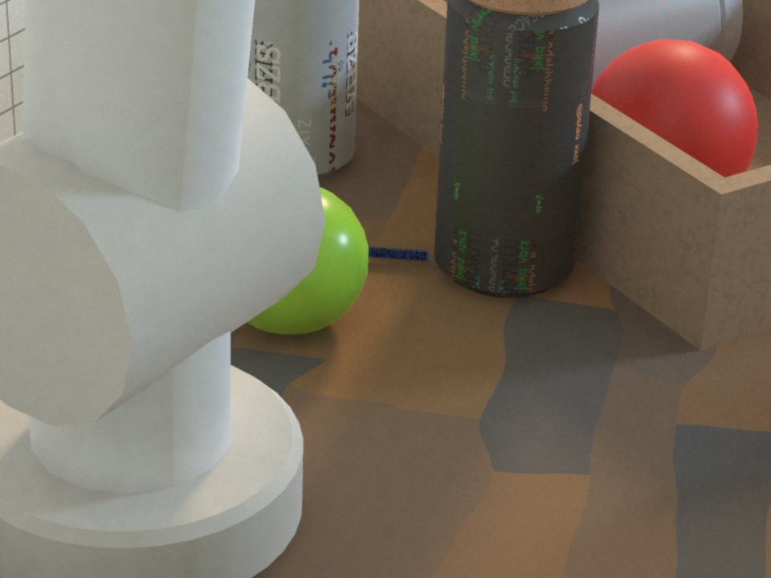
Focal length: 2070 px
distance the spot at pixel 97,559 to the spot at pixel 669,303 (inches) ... 12
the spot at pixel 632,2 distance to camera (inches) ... 40
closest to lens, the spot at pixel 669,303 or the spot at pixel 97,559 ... spot at pixel 97,559
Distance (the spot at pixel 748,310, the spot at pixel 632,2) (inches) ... 8
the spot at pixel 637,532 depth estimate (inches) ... 30
